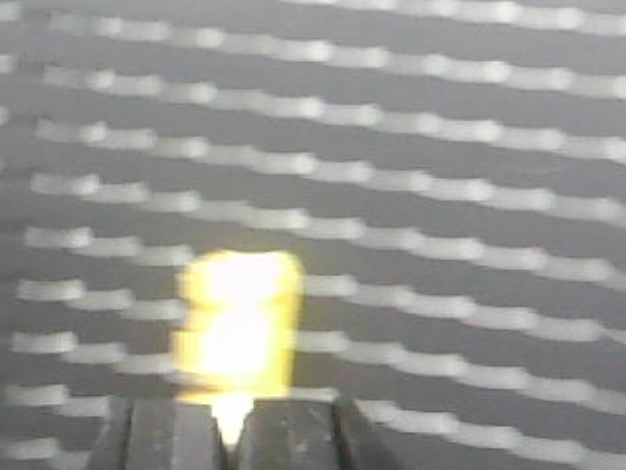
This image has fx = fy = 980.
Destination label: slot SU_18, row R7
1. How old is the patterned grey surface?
I can't tell its age from the photo.
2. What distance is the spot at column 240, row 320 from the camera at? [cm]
26.5
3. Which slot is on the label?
The label gives the slot as SU_18.
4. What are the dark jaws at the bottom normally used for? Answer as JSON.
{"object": "gripper jaws", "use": "grasping and holding things"}
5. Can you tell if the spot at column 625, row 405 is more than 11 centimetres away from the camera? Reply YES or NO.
YES
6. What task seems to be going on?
Gripping or reaching for a bright yellow object
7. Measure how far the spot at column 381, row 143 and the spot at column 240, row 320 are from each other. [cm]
6.5
